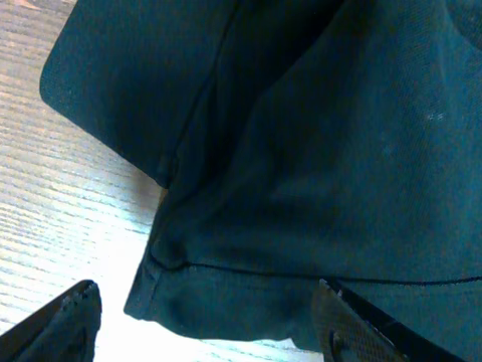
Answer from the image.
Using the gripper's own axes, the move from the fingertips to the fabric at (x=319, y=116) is forty-nine millimetres right, thirty-six millimetres up and sixty-six millimetres forward.
